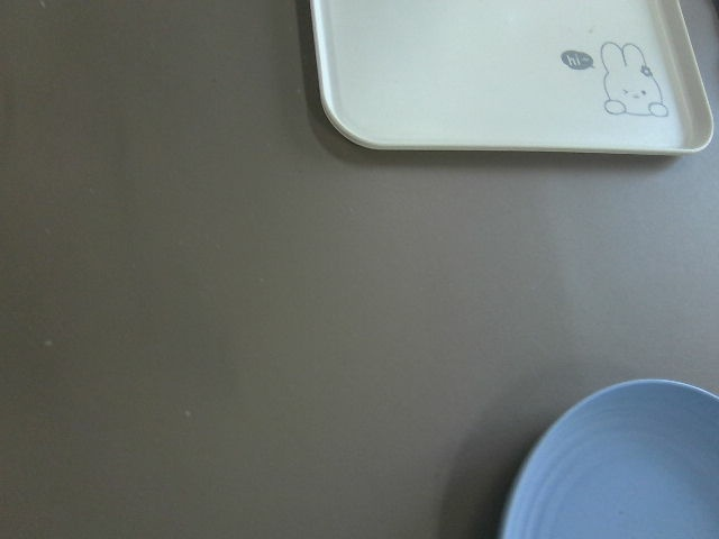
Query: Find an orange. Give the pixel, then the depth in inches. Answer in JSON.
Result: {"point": null, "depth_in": null}
Query: What is the true 3D distance from the spot at pixel (308,305) to the spot at pixel (651,400)? (Unit: inches) Answer in JSON.
Result: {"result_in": 8.1}
Query: How far apart, point to point, are the spot at pixel (179,467) and the spot at pixel (28,467)? (Unit: inches) Answer in JSON.
Result: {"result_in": 2.5}
Query: i need the depth for the plate seen at (628,472)
(Unit: inches) Answer in JSON.
Result: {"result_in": 12.0}
